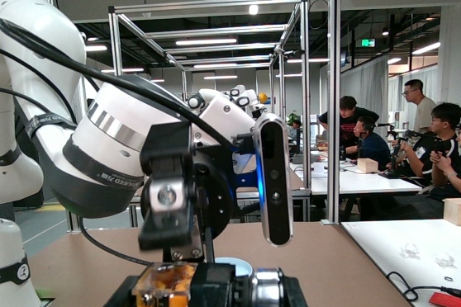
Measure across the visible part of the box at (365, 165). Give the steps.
Actual size ~ 16.9 cm
Endpoints: (357, 165), (377, 165)
Size in pixels = 377 - 357 = 20 px
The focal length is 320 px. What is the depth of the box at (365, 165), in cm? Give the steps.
Depth = focal length * actual size / size in pixels = 320 * 16.9 / 20 = 270.4 cm
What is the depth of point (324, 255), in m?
1.083
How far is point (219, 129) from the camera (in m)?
0.263
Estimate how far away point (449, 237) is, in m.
1.194
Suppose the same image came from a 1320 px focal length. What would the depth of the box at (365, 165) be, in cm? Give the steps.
Depth = focal length * actual size / size in pixels = 1320 * 16.9 / 20 = 1115.4 cm
